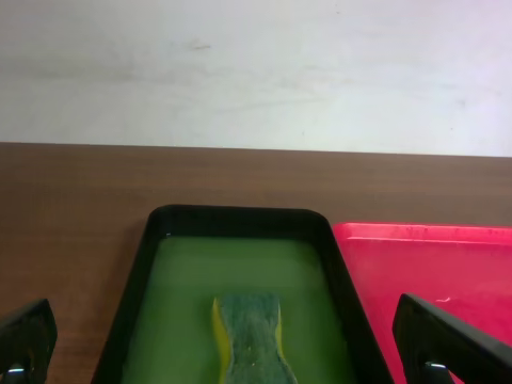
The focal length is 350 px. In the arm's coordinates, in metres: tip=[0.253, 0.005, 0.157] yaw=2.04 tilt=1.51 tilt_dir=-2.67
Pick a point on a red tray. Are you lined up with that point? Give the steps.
Red tray: pixel (488, 272)
Where the gripper would land, going straight down: below the image
Offset right in the image ≈ 0.281 m
Offset up in the image ≈ 0.207 m
Image right, in the arm's axes = (cos(yaw), sin(yaw)) = (cos(2.04), sin(2.04)) = (-0.452, 0.892)
Image up, in the arm's axes = (-sin(yaw), cos(yaw)) = (-0.892, -0.452)
Move = offset right · image right + offset up · image up = 0.281 · (-0.452, 0.892) + 0.207 · (-0.892, -0.452) = (-0.312, 0.157) m
Target = tip + move = (0.253, 0.005) + (-0.312, 0.157) = (-0.059, 0.162) m
Length of the move = √((-0.312)² + 0.157²) = 0.349 m
Lined up (within 0.02 m)? 0.349 ≥ 0.02, so no
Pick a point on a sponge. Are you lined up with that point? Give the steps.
Sponge: pixel (245, 314)
Where the gripper would land, going straight down: below the image
Offset right in the image ≈ 0.020 m
Offset up in the image ≈ 0.119 m
Image right, in the arm's axes = (cos(yaw), sin(yaw)) = (cos(2.04), sin(2.04)) = (-0.452, 0.892)
Image up, in the arm's axes = (-sin(yaw), cos(yaw)) = (-0.892, -0.452)
Move = offset right · image right + offset up · image up = 0.020 · (-0.452, 0.892) + 0.119 · (-0.892, -0.452) = (-0.115, -0.036) m
Target = tip + move = (0.253, 0.005) + (-0.115, -0.036) = (0.138, -0.031) m
Length of the move = √((-0.115)² + (-0.036)²) = 0.121 m
Lined up (within 0.02 m)? 0.121 ≥ 0.02, so no
